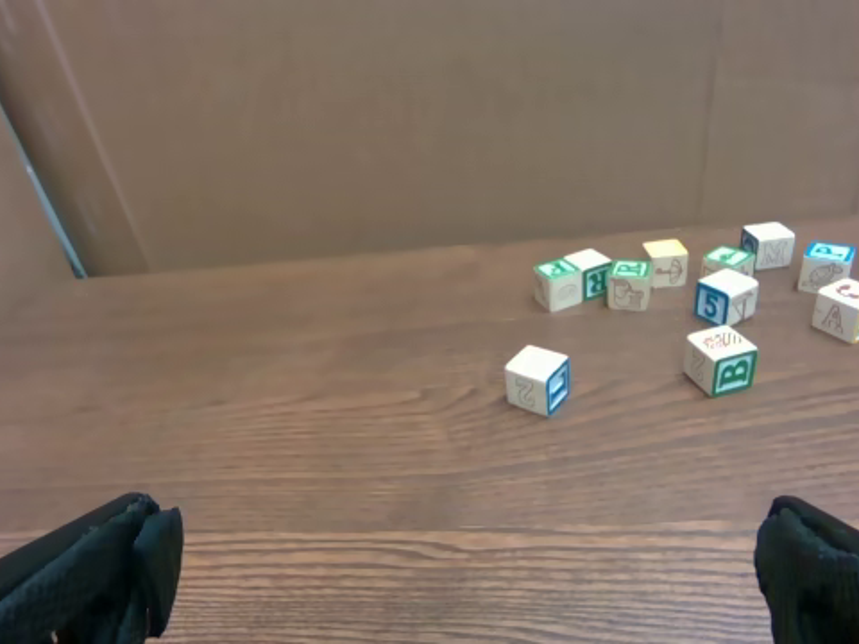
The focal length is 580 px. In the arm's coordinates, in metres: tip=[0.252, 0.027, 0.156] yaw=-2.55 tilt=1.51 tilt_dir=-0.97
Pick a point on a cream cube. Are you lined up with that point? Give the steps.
Cream cube: pixel (852, 305)
Going straight down, the gripper lands: below the picture
Offset right in the picture ≈ 0.255 m
Offset up in the picture ≈ 0.273 m
Picture right, in the arm's axes = (cos(yaw), sin(yaw)) = (cos(-2.55), sin(-2.55)) = (-0.830, -0.558)
Picture up, in the arm's axes = (-sin(yaw), cos(yaw)) = (0.558, -0.830)
Move = offset right × picture right + offset up × picture up = 0.255 × (-0.830, -0.558) + 0.273 × (0.558, -0.830) = (-0.059, -0.369) m
Goal = tip + move = (0.252, 0.027) + (-0.059, -0.369) = (0.193, -0.342) m
Distance to move = √((-0.059)² + (-0.369)²) = 0.374 m
Lined up (within 0.02 m)? 0.374 ≥ 0.02, so no
